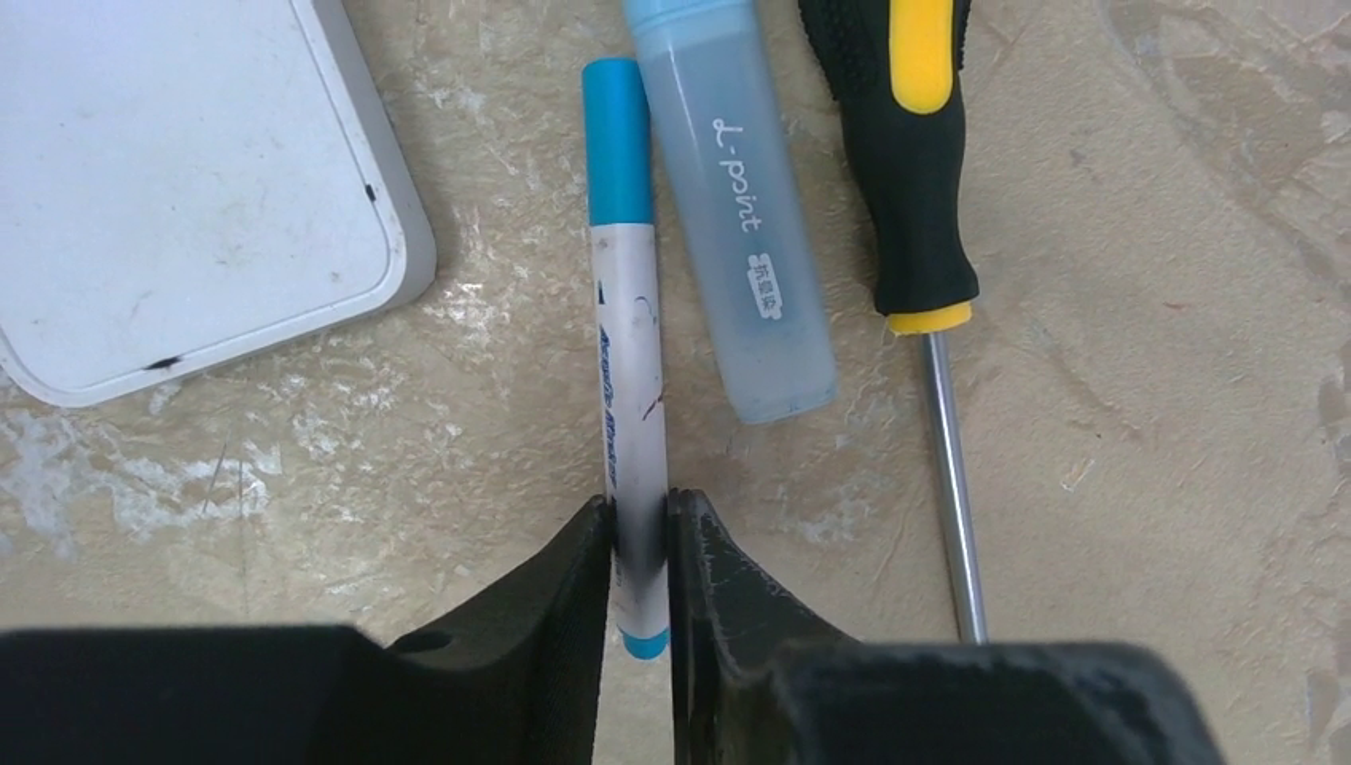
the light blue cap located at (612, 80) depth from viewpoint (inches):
5.0
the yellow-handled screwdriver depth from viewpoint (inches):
4.6
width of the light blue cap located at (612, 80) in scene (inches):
0.5
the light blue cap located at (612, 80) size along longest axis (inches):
1.2
